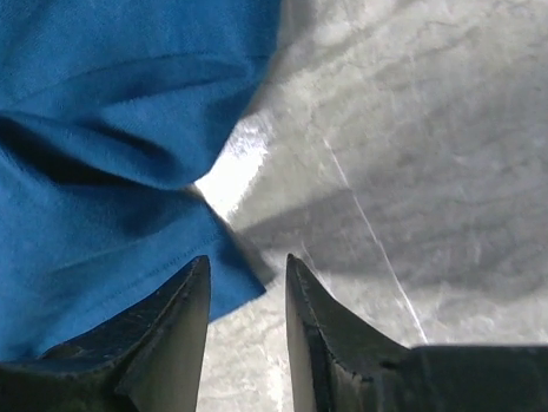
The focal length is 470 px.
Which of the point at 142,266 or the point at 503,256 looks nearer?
the point at 503,256

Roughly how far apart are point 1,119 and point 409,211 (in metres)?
0.11

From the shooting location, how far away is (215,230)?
0.515 feet

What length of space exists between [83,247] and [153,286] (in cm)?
4.7

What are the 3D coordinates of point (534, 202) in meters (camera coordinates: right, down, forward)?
(0.069, -0.001, 0.124)

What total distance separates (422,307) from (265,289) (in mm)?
53

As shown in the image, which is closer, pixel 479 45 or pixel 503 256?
pixel 479 45

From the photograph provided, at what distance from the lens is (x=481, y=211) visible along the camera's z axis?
0.13 metres

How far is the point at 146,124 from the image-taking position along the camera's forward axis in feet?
0.40

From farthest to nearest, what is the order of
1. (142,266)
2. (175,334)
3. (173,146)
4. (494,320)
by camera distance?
(142,266)
(494,320)
(173,146)
(175,334)

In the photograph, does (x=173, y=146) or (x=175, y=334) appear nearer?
(x=175, y=334)

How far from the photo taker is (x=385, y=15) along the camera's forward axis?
0.11m

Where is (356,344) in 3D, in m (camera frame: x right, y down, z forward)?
(0.014, 0.024, 0.081)

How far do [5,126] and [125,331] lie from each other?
0.216 ft

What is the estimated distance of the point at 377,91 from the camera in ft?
0.40

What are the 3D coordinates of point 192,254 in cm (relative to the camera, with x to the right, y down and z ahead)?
(-2.9, 1.7, 16.2)

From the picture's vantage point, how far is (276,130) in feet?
0.45

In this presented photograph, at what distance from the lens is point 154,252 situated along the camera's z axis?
163 mm

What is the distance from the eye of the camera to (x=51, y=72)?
0.457 ft

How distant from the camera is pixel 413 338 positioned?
15.7 cm

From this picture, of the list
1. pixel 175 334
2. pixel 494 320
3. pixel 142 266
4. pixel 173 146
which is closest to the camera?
pixel 175 334

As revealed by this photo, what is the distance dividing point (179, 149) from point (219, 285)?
5.9 centimetres
